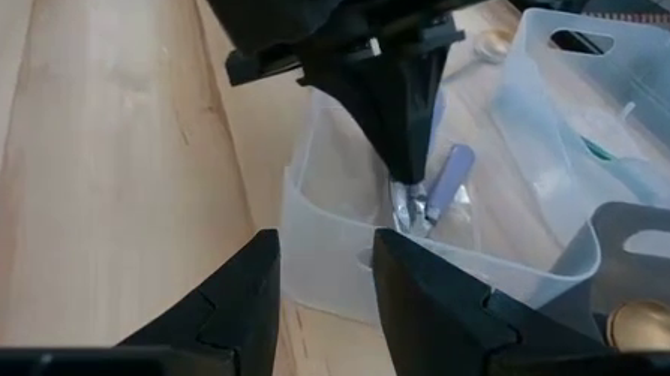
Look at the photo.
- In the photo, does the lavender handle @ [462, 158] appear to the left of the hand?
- No
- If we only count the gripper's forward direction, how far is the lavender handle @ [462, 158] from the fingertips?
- Around 0.232 metres
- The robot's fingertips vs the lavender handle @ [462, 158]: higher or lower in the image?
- Lower
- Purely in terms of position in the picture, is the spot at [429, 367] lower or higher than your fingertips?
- Lower
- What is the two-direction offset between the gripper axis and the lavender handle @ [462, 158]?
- 0.115 metres right, 0.064 metres down
